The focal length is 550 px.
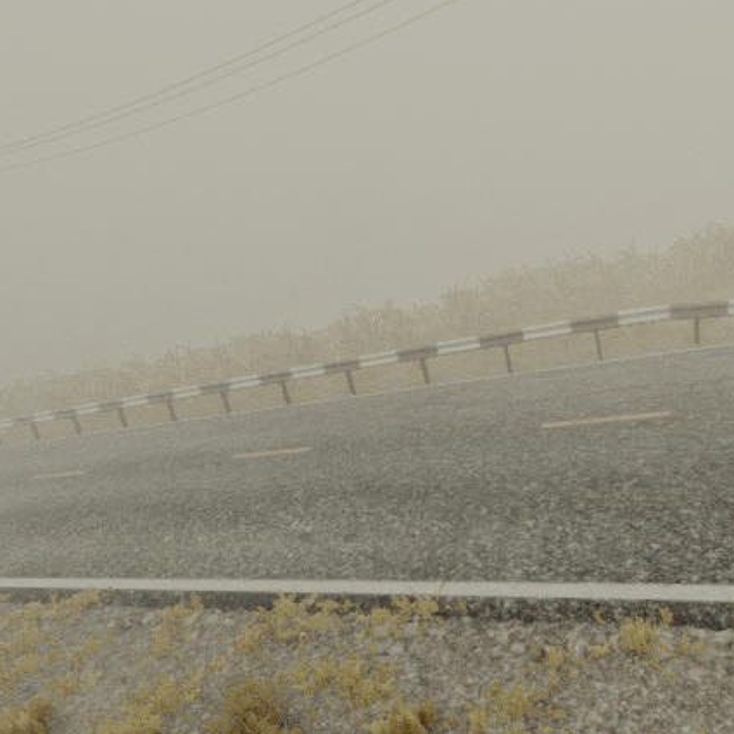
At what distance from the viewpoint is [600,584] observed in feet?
15.0

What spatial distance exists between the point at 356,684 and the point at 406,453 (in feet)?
14.0

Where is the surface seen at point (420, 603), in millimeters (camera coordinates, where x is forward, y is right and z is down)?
(4932, 493, 2129)

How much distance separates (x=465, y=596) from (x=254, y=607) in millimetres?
2329

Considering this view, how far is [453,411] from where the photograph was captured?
9893mm

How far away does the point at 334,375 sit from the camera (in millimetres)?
17089

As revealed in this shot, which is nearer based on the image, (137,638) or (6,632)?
(137,638)

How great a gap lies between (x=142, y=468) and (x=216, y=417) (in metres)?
3.76

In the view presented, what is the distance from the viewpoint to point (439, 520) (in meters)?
6.28

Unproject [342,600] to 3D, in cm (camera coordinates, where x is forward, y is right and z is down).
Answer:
(552, -22, 232)

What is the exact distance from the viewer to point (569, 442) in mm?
7223

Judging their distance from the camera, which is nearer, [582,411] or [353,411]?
[582,411]

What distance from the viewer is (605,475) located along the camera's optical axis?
242 inches

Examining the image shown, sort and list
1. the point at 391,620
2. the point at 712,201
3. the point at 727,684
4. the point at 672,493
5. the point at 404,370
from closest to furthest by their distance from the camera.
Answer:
the point at 727,684 < the point at 391,620 < the point at 672,493 < the point at 404,370 < the point at 712,201

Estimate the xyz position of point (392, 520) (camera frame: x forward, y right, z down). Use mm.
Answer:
(6592, 327, 1843)

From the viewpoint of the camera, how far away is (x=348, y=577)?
19.0ft

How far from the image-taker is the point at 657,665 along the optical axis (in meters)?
3.68

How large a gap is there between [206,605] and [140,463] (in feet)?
21.5

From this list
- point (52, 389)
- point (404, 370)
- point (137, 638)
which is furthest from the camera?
point (52, 389)

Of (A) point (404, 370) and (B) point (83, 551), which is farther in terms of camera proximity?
(A) point (404, 370)

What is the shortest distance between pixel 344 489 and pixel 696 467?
4456 mm

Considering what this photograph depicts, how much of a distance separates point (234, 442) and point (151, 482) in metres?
1.80
